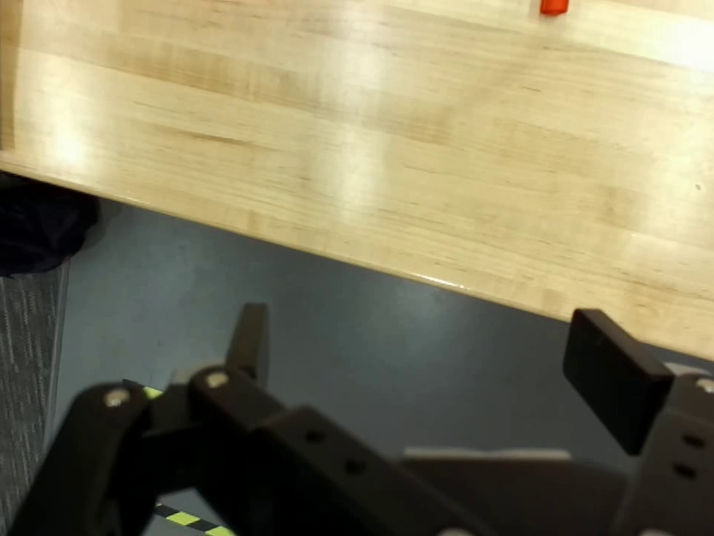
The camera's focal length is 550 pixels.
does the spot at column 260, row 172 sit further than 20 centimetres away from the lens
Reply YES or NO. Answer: YES.
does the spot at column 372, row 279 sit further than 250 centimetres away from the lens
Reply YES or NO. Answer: NO.
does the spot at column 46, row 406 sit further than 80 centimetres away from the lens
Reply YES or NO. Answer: YES.
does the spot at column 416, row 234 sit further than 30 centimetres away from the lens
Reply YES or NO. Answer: YES.
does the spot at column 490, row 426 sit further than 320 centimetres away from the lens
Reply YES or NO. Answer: NO.
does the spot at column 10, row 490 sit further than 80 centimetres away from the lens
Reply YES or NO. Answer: YES.
